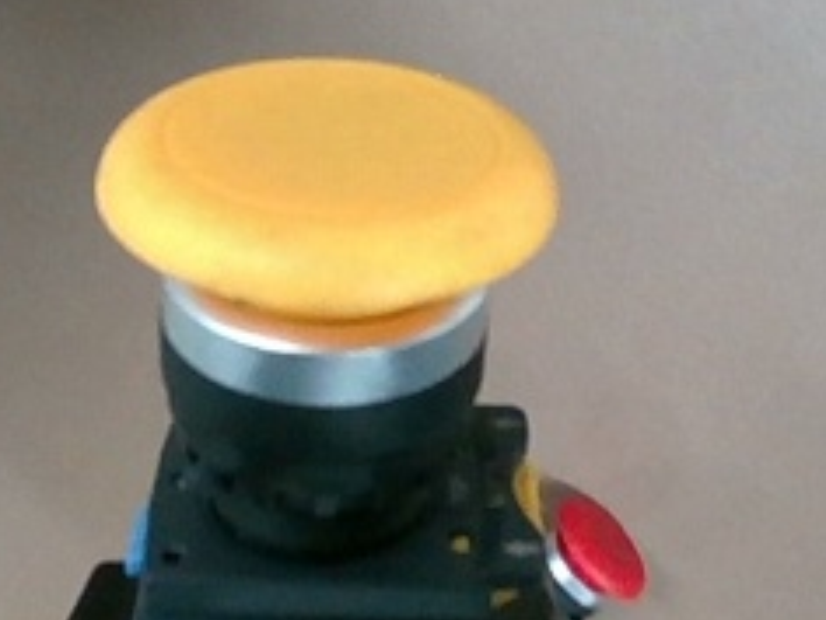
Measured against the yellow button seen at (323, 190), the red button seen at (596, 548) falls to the right in the image.
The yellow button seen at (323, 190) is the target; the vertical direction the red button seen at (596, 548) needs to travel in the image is up.
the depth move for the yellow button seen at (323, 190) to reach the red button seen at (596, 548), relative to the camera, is farther
